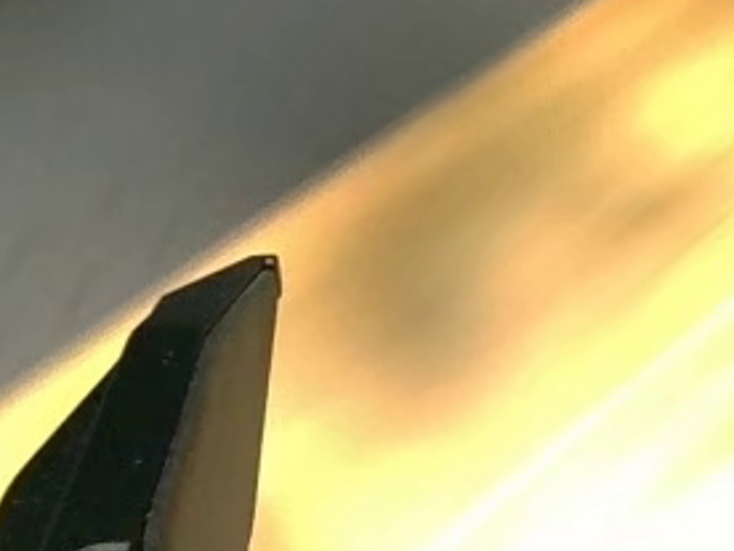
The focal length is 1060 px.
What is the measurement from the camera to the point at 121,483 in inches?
3.37

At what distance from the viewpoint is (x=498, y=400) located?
0.251 metres

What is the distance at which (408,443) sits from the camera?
0.251m

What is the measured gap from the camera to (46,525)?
8.3cm

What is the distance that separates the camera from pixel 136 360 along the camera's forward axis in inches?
4.02

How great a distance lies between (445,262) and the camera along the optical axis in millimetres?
275

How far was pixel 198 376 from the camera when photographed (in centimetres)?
9.9

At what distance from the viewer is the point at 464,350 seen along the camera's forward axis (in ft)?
0.857

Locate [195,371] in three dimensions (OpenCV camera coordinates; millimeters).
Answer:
(-15, 9, 100)

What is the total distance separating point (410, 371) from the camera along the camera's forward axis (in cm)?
26.1
